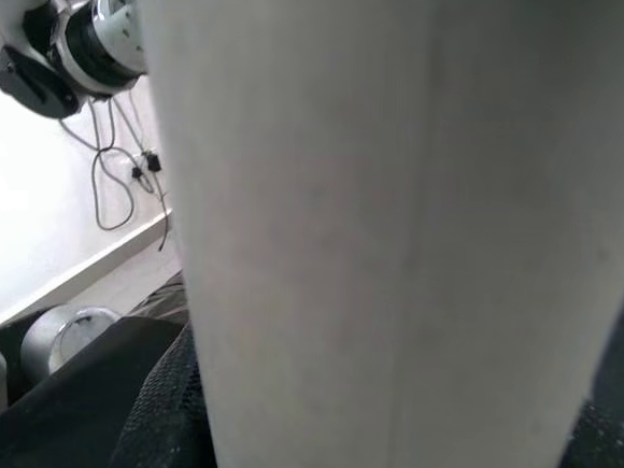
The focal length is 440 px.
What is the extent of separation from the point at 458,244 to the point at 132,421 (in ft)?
0.173

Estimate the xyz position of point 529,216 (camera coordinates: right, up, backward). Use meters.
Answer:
(0.023, 0.002, -0.045)

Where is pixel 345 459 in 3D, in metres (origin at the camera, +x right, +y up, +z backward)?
(0.005, -0.031, -0.059)

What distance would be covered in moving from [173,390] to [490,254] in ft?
0.161

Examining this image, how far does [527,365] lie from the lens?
5.3 centimetres

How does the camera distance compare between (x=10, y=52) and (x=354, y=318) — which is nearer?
(x=354, y=318)

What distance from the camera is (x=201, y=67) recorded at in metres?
0.046

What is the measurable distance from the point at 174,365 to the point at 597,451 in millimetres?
64

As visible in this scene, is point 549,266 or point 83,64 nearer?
point 549,266

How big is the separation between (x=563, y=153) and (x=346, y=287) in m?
0.026

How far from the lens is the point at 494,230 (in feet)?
0.150

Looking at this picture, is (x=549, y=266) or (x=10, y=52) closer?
(x=549, y=266)

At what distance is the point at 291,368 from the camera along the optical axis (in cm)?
5.4

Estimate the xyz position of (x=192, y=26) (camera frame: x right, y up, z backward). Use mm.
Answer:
(-12, 21, -44)

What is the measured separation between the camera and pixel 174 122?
0.051 metres

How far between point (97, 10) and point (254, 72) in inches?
12.08

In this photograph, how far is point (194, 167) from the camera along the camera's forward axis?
0.168 ft

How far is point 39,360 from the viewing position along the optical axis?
14.87 inches

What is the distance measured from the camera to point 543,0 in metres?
0.038

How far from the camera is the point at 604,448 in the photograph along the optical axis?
2.47 inches
